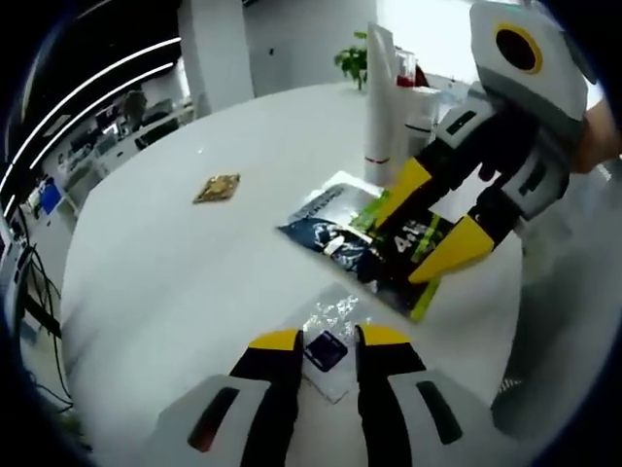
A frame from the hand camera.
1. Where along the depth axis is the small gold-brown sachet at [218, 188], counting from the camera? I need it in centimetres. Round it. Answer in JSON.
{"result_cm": 27}
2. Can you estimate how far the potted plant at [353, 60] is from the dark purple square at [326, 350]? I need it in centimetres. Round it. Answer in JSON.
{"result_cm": 111}
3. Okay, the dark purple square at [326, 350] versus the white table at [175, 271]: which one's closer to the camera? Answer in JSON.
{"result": "dark purple square"}
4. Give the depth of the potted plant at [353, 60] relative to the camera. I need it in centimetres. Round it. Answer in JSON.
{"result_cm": 73}
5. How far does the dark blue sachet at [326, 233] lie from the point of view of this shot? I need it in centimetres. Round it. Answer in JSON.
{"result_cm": 19}
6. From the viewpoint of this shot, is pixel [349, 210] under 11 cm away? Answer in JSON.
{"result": false}
